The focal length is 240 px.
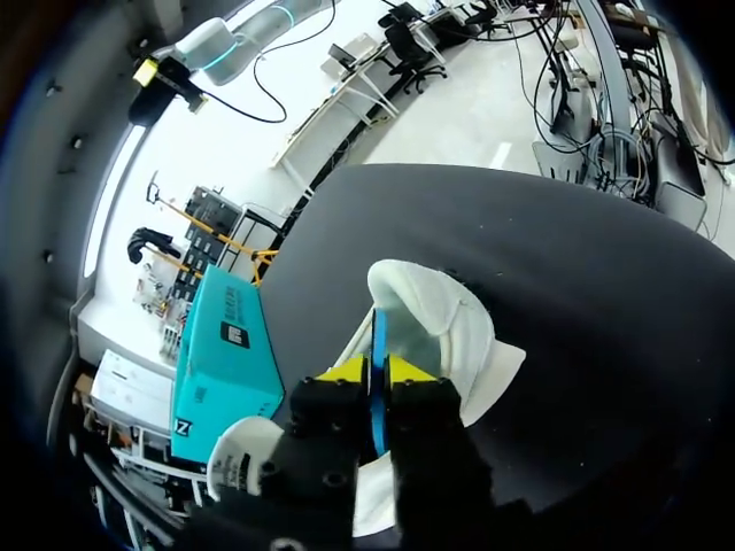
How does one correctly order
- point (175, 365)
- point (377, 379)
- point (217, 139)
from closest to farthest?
point (377, 379)
point (217, 139)
point (175, 365)

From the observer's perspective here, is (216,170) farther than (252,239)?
No

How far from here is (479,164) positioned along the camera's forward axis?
1.314m

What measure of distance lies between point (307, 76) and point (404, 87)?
1305 mm

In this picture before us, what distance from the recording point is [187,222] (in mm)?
2204

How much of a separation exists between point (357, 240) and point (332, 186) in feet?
0.863

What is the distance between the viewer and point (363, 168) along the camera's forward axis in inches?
19.04

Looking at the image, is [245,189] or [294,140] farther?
[245,189]

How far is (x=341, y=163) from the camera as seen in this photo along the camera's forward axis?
9.486ft

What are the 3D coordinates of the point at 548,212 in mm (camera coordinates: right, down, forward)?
(158, -52, 172)

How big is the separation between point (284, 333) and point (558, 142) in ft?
3.337

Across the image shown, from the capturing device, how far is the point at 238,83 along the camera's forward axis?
1895 millimetres

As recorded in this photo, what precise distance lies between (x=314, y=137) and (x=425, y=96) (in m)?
1.478

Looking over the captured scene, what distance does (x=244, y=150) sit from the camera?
2.329 meters

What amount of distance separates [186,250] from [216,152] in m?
1.196

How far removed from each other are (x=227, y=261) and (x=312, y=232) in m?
2.857

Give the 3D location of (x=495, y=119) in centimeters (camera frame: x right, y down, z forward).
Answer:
(90.8, -111.3, 136.8)

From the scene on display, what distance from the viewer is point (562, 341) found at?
127mm

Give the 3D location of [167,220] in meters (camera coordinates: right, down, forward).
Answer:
(-2.475, -0.594, 2.080)

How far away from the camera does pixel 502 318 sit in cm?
16.9

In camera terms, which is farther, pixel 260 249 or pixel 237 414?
pixel 260 249

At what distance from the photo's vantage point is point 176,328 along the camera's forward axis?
101.60 inches

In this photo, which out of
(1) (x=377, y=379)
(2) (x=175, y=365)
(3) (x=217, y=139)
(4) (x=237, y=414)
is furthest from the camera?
(2) (x=175, y=365)
